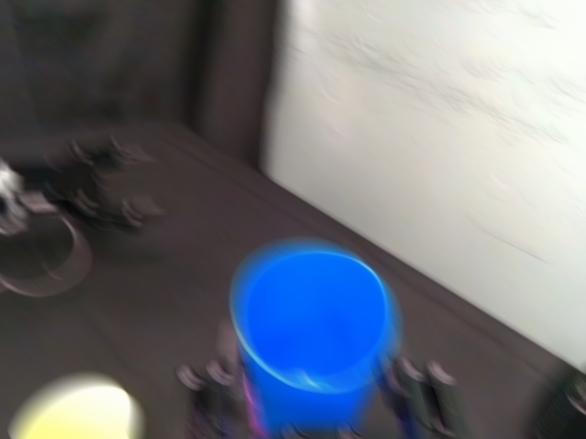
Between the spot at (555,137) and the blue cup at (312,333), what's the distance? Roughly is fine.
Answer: 0.57 m
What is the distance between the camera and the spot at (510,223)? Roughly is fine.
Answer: 0.69 m
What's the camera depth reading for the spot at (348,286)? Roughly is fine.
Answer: 0.18 m
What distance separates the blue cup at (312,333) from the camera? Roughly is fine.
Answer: 0.20 m
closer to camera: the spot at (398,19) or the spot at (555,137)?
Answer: the spot at (555,137)
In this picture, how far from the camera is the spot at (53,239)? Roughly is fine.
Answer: 0.50 m
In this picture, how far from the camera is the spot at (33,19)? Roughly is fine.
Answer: 0.67 m
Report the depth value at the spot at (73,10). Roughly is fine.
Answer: 0.70 m
